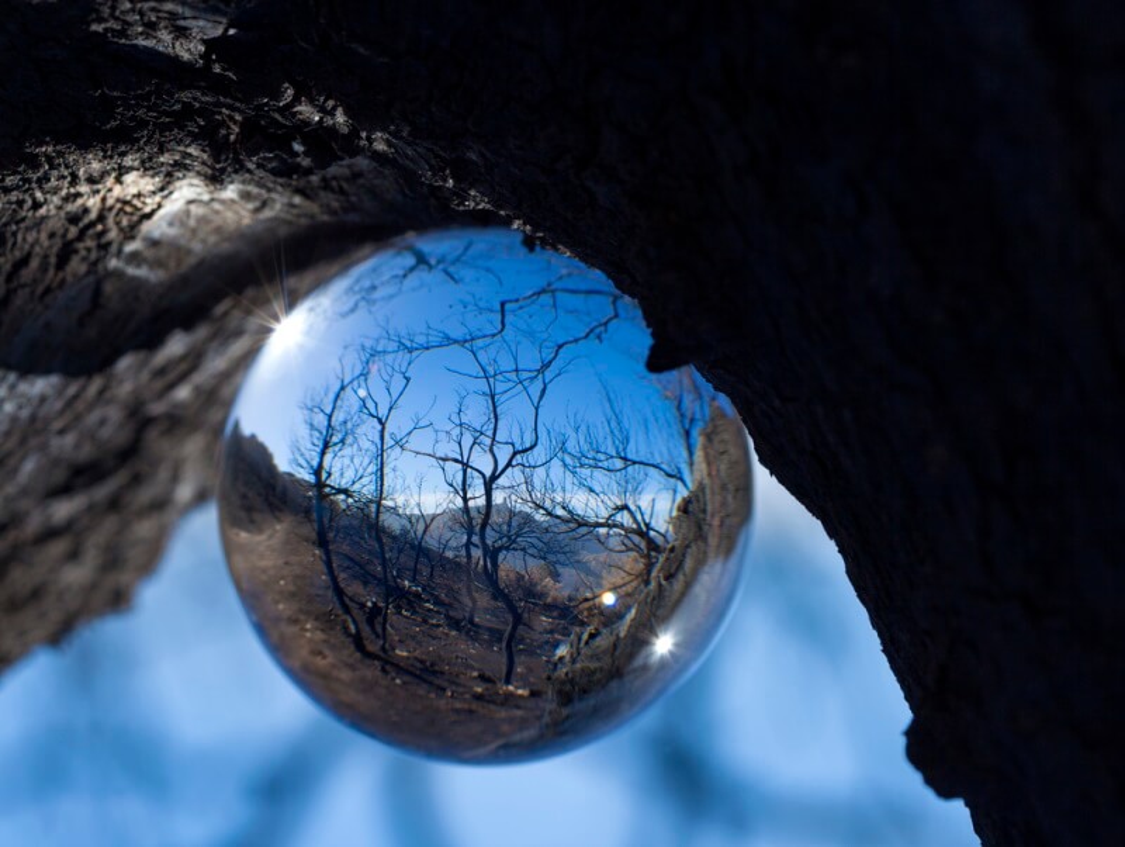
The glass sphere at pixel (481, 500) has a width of 8.0 cm.
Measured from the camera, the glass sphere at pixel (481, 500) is 15.8 cm away.
